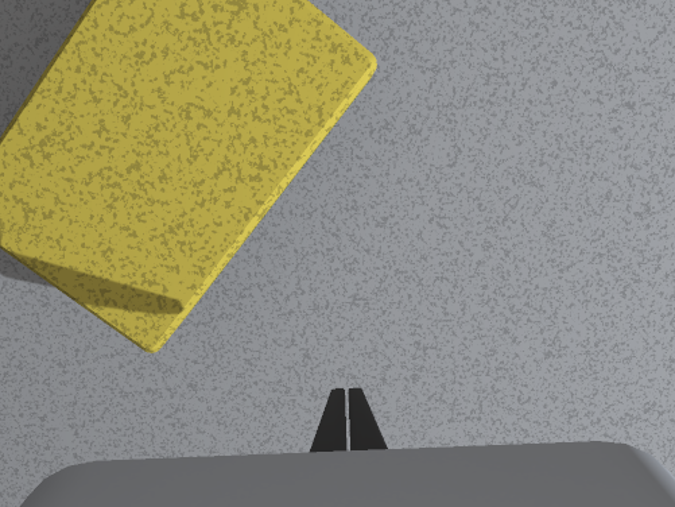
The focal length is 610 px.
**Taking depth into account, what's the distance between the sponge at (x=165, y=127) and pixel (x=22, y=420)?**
6 inches

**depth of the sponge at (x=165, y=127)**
7 inches

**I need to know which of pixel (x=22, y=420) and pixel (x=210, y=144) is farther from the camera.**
pixel (x=22, y=420)

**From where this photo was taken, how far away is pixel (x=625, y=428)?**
9 inches

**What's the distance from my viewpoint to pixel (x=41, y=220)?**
7 inches

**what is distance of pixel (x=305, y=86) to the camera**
7 inches

